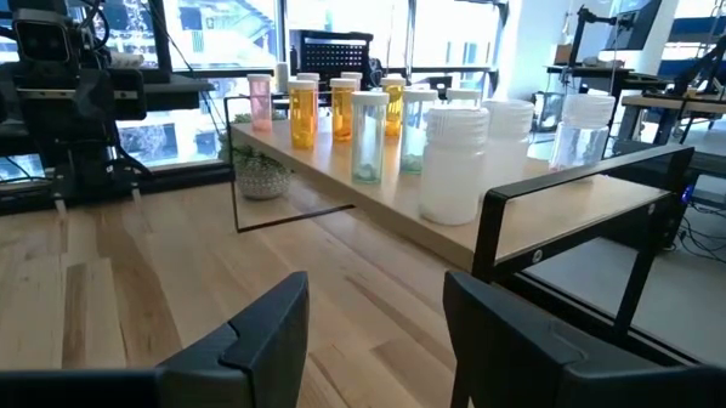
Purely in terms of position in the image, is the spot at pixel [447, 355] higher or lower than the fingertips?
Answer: lower
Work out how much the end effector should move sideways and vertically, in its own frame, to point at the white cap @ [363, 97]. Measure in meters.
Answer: right: 0.001 / up: 0.039
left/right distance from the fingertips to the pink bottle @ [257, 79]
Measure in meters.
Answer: left: 0.109
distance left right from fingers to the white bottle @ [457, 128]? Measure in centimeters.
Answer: right: 4.6
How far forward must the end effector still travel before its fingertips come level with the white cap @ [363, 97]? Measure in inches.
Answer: 6.9
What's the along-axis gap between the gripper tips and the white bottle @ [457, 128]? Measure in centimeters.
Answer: 10.7
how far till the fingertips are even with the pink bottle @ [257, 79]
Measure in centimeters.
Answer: 36.9
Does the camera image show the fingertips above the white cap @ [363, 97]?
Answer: no
